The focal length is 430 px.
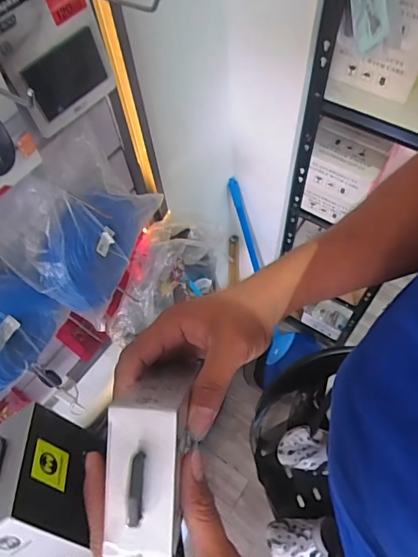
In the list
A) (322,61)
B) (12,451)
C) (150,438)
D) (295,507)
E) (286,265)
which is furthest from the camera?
(295,507)

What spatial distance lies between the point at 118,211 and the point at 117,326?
0.288 metres

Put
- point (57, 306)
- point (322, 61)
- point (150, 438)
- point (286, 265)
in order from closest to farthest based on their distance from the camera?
point (150, 438) < point (286, 265) < point (57, 306) < point (322, 61)

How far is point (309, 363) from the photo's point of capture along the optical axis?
103.8cm

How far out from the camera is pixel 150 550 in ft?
0.772

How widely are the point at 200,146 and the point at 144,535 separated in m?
0.907

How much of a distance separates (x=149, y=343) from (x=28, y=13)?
360 mm

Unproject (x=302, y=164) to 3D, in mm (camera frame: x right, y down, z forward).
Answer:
(215, -262, 987)

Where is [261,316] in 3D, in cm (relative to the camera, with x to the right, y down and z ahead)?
(4.0, 2.8, 32.9)

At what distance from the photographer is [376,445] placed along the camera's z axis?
277 mm

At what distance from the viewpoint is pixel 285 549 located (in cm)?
110.6

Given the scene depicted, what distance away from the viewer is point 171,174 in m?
1.078

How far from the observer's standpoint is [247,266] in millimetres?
1405

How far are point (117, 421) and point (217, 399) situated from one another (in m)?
0.084

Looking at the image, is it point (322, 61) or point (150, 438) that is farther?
point (322, 61)

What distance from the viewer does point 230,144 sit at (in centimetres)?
102.3

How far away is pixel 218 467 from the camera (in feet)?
5.193

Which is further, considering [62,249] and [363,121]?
[363,121]

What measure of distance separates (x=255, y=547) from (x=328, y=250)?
4.969 ft

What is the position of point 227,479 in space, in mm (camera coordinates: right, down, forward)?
(65, 725, 1594)

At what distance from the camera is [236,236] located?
137.9 cm

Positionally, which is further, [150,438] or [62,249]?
[62,249]

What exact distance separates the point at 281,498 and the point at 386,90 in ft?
3.436
